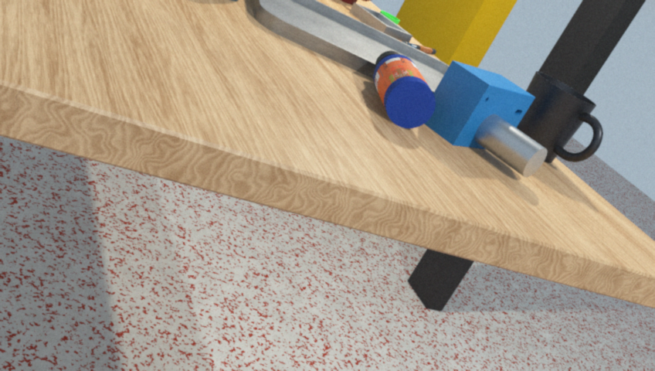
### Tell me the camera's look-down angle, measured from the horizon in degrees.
20

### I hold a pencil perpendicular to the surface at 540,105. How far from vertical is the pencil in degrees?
86

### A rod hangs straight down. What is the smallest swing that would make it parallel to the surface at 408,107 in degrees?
0

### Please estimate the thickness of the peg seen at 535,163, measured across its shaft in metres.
0.032

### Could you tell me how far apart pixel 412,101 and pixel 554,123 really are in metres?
0.231

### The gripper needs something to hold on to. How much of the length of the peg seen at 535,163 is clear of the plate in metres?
0.060

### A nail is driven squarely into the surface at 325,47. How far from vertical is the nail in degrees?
90

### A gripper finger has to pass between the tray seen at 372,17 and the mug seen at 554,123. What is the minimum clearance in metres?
0.269

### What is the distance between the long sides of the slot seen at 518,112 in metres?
0.006

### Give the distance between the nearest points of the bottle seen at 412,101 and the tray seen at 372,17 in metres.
0.300

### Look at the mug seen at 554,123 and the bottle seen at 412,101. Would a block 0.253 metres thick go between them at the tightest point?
No.

